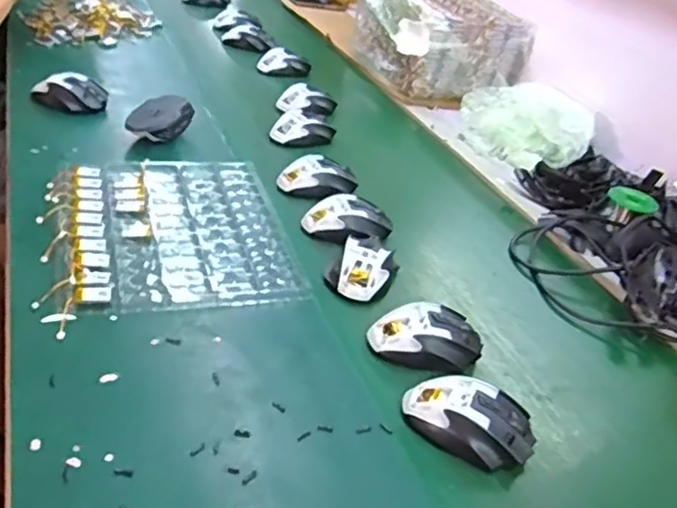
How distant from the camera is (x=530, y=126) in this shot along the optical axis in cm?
120.3

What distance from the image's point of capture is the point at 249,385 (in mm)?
586

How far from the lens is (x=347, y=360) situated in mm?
638

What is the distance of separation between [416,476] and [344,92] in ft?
3.843

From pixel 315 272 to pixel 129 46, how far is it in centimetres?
82.7

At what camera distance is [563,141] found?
110.2 centimetres

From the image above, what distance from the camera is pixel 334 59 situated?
1.607 m

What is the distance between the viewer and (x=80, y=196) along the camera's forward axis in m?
0.786

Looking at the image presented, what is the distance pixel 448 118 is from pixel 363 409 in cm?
82.3

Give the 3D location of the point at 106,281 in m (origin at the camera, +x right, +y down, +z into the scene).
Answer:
(-0.235, 0.028, 0.666)

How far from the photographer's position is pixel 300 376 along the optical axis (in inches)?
23.87

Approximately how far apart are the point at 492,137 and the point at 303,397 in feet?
2.444

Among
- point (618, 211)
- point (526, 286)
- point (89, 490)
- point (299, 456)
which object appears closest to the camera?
point (89, 490)

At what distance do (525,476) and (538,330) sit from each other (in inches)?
9.47

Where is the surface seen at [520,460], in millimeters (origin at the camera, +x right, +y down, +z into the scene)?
(155, 176, 562)

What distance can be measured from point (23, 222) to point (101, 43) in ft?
2.328

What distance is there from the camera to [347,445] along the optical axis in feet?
1.803

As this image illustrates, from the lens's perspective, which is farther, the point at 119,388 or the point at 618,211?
the point at 618,211

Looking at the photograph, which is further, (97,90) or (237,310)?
(97,90)

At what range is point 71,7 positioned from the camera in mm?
1335

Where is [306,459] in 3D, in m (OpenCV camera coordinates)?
(-0.026, 0.166, 0.530)

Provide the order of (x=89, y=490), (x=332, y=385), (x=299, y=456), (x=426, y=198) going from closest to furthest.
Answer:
(x=89, y=490), (x=299, y=456), (x=332, y=385), (x=426, y=198)

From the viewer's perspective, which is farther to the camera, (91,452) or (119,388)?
(119,388)
